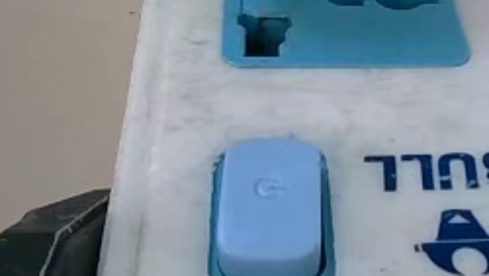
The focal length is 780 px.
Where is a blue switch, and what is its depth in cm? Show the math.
Pixel: (268, 214)
Edge pixels: (216, 212), (323, 212)
Apparent size = 323 - 216 = 107 px
Physical size: about 1.1 cm
Distance from the camera = focal length * physical size / apparent size = 780 * 1.1 / 107 = 8.0 cm
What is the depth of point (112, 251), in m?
0.080
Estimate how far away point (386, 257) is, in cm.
8.0
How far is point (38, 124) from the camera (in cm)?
14.8
